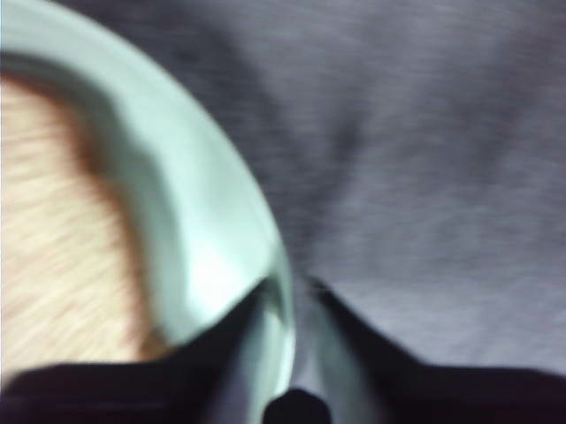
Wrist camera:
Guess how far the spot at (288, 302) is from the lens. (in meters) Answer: The spot at (288, 302) is at a depth of 0.138 metres.
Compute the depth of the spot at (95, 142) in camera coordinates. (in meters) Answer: The spot at (95, 142) is at a depth of 0.129 metres.
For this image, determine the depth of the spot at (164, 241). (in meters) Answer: The depth of the spot at (164, 241) is 0.141 metres.
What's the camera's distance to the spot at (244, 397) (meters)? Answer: The camera is separated from the spot at (244, 397) by 0.091 metres.
